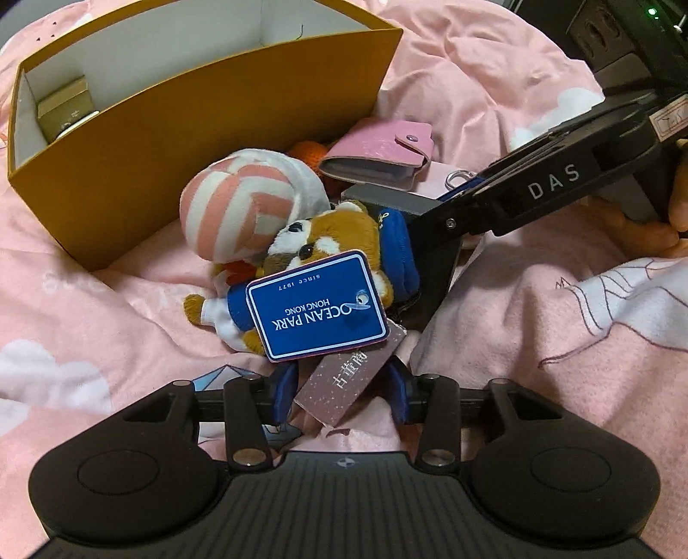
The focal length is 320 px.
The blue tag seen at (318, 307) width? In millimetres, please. Best guess: 34 millimetres.
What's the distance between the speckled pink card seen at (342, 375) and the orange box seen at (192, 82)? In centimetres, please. About 16.5 centimetres.
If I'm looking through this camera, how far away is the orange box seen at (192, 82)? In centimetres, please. Roughly 13.0 centimetres from the viewpoint.
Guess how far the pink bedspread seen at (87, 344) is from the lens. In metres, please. Depth: 0.129 metres.
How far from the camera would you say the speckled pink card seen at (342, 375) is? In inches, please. The depth is 4.9 inches.
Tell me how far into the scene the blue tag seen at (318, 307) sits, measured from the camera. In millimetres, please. It's about 120 millimetres away.
